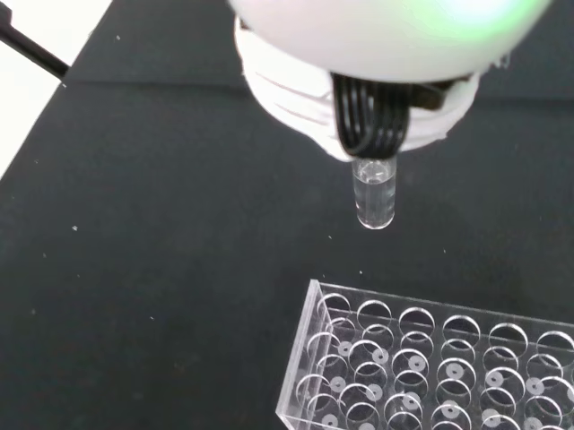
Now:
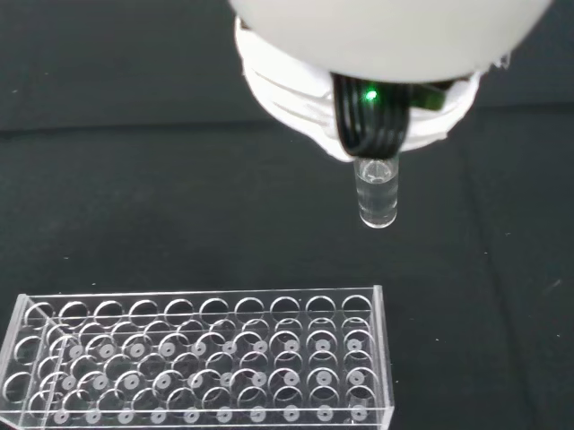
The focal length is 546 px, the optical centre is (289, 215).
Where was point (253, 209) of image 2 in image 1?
[557, 213]
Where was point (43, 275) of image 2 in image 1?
[305, 253]
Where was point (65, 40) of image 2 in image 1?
out of view
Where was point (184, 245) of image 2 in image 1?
[467, 244]
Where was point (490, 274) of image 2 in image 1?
out of view
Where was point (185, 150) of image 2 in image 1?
[465, 130]
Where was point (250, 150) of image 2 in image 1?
[551, 138]
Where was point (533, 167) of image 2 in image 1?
out of view
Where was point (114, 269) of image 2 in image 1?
[384, 259]
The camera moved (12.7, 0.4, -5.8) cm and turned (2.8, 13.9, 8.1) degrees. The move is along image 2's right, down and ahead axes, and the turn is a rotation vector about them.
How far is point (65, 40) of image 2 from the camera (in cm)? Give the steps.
In image 1: out of view, so can't triangulate
Depth by eye ≈ 65.8 cm
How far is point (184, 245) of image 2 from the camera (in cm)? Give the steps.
In image 1: (467, 244)
Lens distortion: small
Without the rotation = (467, 244) rotated by (-2.8, -13.9, -8.1) degrees = (333, 254)
Shift in x = 333 − 184 = 149 px
Pixels from centre = 333 − 289 = 44 px
Depth = (focal length × move right − pixels from centre × move ahead) ÷ shift = (546 × 12.7 − 44 × (-5.8)) ÷ 149 = (6934.2 − (-255.2)) ÷ 149 = 7189.4 ÷ 149 = 48.3 cm
